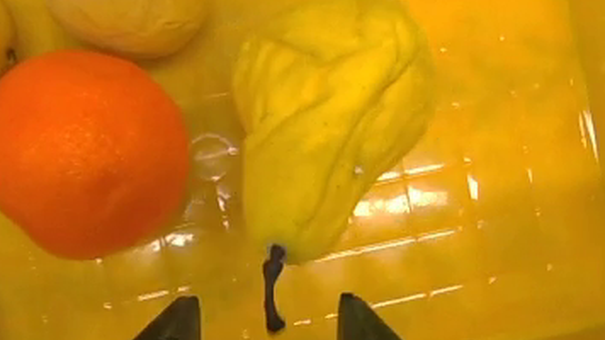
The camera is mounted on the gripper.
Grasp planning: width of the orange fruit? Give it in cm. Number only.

7.6

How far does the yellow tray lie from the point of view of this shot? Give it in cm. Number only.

29.9

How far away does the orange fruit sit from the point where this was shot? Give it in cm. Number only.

21.9

